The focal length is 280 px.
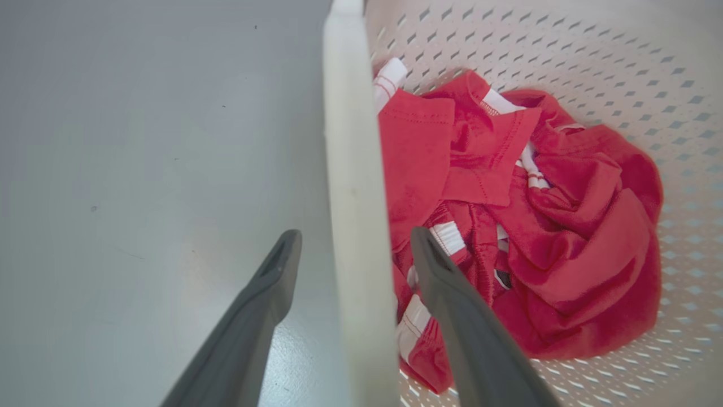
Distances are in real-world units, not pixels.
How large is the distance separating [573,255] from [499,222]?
48 mm

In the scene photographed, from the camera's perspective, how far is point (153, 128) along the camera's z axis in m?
0.178

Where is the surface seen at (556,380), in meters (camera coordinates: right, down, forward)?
(0.125, 0.106, 0.171)

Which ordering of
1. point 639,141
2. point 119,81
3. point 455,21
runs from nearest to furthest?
1. point 455,21
2. point 119,81
3. point 639,141

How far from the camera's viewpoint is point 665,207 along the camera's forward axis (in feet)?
0.648

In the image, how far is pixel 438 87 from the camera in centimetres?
19.3

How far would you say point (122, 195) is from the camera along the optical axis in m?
0.173

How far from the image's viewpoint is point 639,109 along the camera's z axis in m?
0.196

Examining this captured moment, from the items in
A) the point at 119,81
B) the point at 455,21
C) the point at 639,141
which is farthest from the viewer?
the point at 639,141

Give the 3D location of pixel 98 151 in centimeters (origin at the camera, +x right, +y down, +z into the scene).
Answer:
(-16.7, -4.0, 16.9)

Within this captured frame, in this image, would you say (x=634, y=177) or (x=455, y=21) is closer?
(x=455, y=21)

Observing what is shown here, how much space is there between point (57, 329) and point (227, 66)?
8.03 inches

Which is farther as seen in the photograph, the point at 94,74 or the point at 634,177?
the point at 634,177

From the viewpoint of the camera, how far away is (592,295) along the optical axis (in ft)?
0.594

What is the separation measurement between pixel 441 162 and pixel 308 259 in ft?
0.366

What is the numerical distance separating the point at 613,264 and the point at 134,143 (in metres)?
0.319

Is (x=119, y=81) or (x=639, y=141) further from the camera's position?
(x=639, y=141)

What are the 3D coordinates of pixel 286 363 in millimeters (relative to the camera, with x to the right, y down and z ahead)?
(-52, 104, 192)

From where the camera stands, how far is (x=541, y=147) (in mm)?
204

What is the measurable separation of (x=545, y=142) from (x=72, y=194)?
32.2 centimetres

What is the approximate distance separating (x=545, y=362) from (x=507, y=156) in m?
0.143

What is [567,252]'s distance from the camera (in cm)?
16.9

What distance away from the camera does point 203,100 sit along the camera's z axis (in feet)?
0.613
